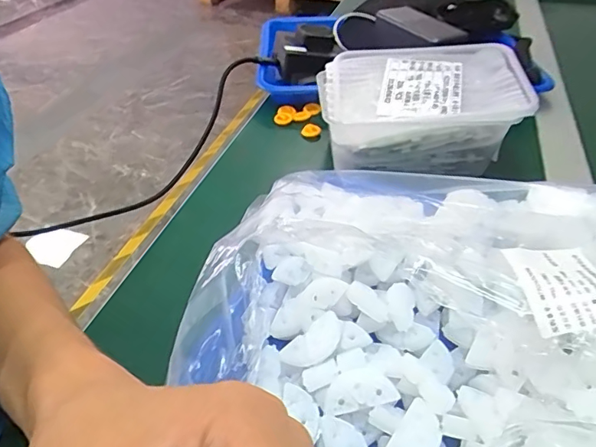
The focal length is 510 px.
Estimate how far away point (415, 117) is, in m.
0.439
